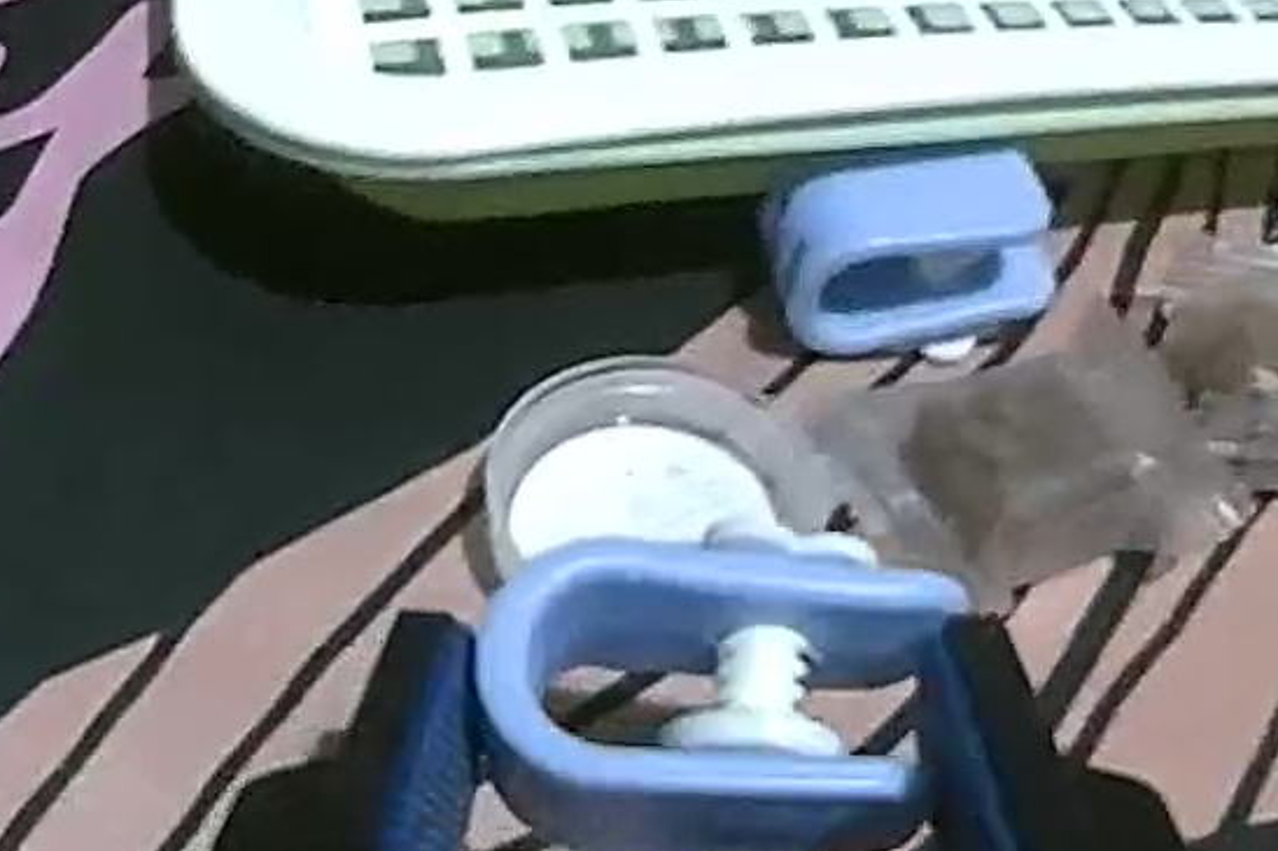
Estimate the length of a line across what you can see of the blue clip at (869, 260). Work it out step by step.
Actual size ≈ 3.9 cm
Edge pixels: (772, 277), (1048, 231)
Apparent size = √((1048 - 772)² + (277 - 231)²) = 280 px
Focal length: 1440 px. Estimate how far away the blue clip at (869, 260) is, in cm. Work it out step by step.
Distance = focal length × actual size / apparent size = 1440 × 3.9 / 280 = 20.1 cm
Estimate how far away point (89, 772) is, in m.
0.143
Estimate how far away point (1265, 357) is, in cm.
19.4
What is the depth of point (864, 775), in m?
0.110
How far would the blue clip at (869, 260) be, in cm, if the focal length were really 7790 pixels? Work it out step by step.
Distance = focal length × actual size / apparent size = 7790 × 3.9 / 280 = 108.5 cm
